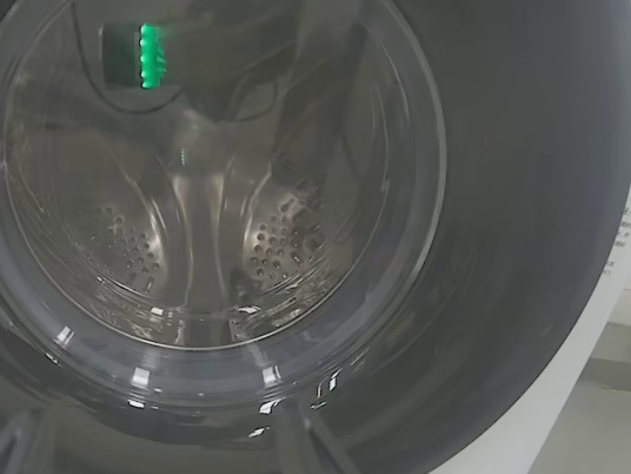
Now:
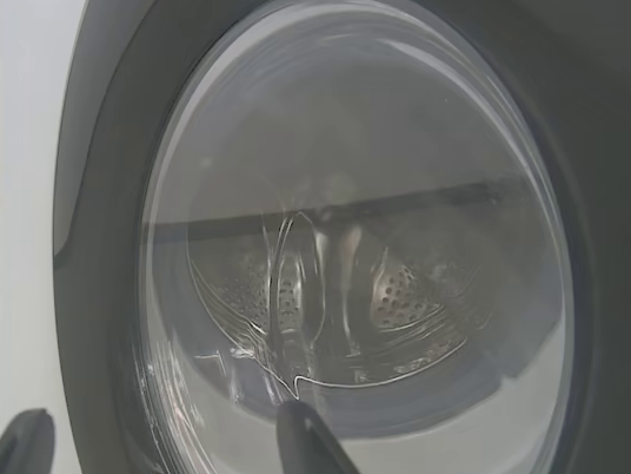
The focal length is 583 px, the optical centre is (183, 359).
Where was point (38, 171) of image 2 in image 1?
out of view
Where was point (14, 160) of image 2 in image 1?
out of view
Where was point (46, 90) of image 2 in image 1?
out of view
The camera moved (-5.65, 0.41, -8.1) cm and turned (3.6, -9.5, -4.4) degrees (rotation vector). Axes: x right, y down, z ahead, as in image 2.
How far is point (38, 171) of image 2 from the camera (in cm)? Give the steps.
Match in image 1: out of view, so can't triangulate
Depth: about 45.2 cm
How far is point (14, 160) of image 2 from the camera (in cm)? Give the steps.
Match in image 1: out of view, so can't triangulate
Depth: about 45.6 cm
